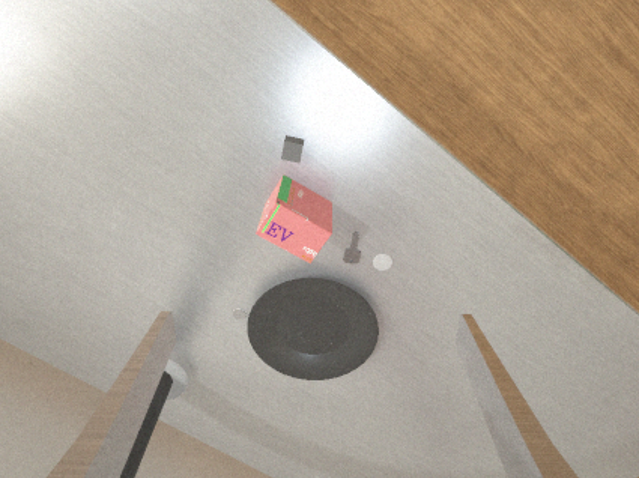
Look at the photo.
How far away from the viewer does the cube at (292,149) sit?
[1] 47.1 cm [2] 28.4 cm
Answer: [1]
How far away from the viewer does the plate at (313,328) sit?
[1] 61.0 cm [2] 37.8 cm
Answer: [1]
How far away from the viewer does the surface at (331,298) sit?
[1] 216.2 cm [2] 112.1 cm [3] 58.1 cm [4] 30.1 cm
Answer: [3]
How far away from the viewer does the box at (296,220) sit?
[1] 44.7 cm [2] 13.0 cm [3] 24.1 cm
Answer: [1]
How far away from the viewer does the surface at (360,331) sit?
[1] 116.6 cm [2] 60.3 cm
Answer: [2]
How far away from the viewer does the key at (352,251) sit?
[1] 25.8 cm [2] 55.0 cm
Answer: [2]
